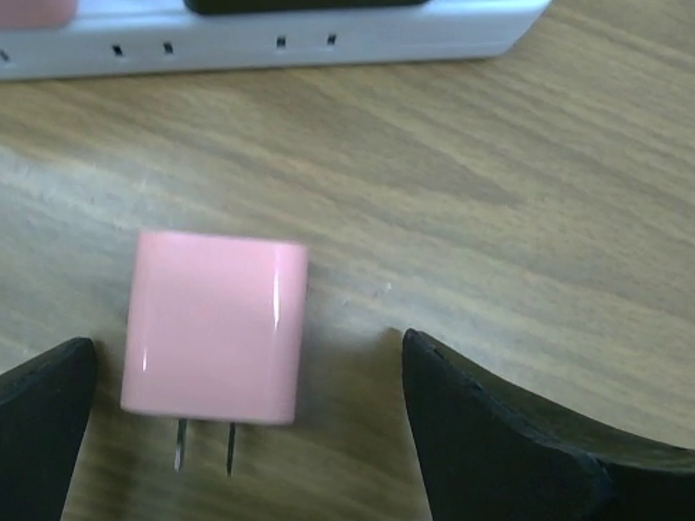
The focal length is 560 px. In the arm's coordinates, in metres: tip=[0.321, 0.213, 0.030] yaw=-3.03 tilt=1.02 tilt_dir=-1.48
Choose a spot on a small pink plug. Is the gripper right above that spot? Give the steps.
Small pink plug: at (217, 301)
Going straight down, the gripper lands at: (246, 349)
Gap right in the picture ≈ -0.006 m
Gap up in the picture ≈ 0.011 m
Picture right, in the arm's axes = (cos(yaw), sin(yaw)) = (cos(-3.03), sin(-3.03)) = (-0.994, -0.111)
Picture up, in the arm's axes = (-sin(yaw), cos(yaw)) = (0.111, -0.994)
Move = gap right × picture right + gap up × picture up = -0.006 × (-0.994, -0.111) + 0.011 × (0.111, -0.994) = (0.007, -0.010) m
Goal = tip + move = (0.321, 0.213) + (0.007, -0.010) = (0.328, 0.203) m
Length of the move = √(0.007² + (-0.010)²) = 0.012 m
Lined up (within 0.02 m)? 0.012 < 0.02, so yes
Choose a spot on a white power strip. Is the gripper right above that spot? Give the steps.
White power strip: at (132, 27)
Going straight down, the gripper lands at: (246, 349)
Gap right in the picture ≈ -0.027 m
Gap up in the picture ≈ 0.076 m
Picture right, in the arm's axes = (cos(yaw), sin(yaw)) = (cos(-3.03), sin(-3.03)) = (-0.994, -0.111)
Picture up, in the arm's axes = (-sin(yaw), cos(yaw)) = (0.111, -0.994)
Move = gap right × picture right + gap up × picture up = -0.027 × (-0.994, -0.111) + 0.076 × (0.111, -0.994) = (0.035, -0.073) m
Goal = tip + move = (0.321, 0.213) + (0.035, -0.073) = (0.356, 0.140) m
Length of the move = √(0.035² + (-0.073)²) = 0.081 m
Lined up (within 0.02 m)? 0.081 ≥ 0.02, so no
